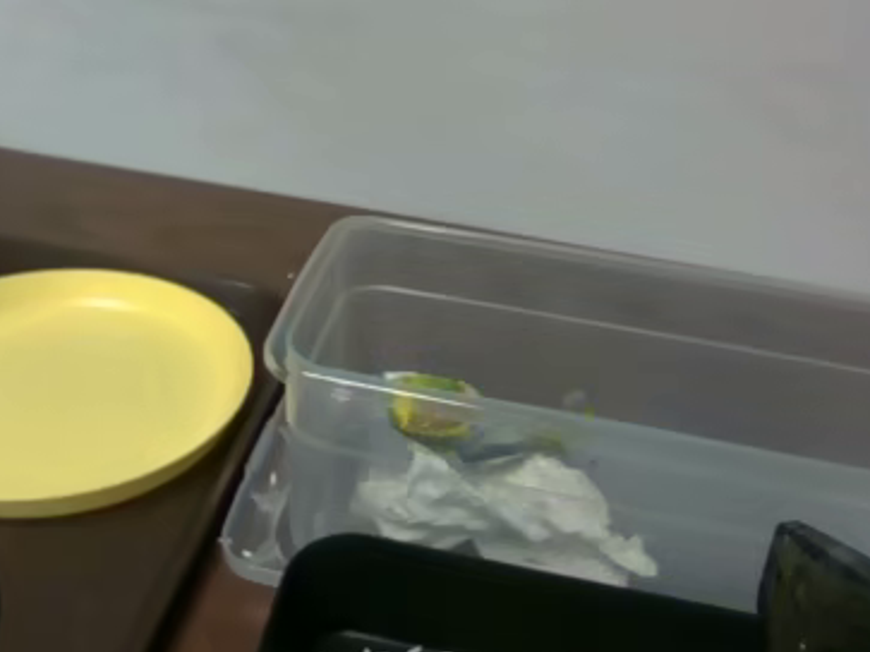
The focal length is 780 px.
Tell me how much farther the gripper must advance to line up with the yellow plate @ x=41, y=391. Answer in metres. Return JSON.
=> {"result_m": 0.256}
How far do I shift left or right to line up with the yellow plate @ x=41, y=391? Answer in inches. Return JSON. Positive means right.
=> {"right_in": -6.2}
